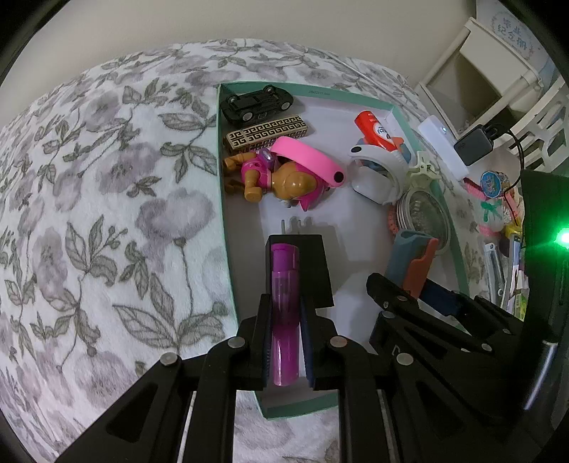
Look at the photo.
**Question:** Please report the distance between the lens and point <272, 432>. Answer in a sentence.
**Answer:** The camera sees point <272, 432> at a depth of 12.7 centimeters.

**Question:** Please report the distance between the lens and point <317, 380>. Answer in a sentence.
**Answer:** The camera sees point <317, 380> at a depth of 6.3 centimeters.

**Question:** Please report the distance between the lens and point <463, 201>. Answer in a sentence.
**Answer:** The camera sees point <463, 201> at a depth of 25.0 centimeters.

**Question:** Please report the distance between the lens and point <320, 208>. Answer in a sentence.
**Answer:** The camera sees point <320, 208> at a depth of 18.3 centimeters.

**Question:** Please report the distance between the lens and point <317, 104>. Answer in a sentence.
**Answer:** The camera sees point <317, 104> at a depth of 21.8 centimeters.

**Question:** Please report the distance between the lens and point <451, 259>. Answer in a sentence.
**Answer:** The camera sees point <451, 259> at a depth of 19.0 centimeters.

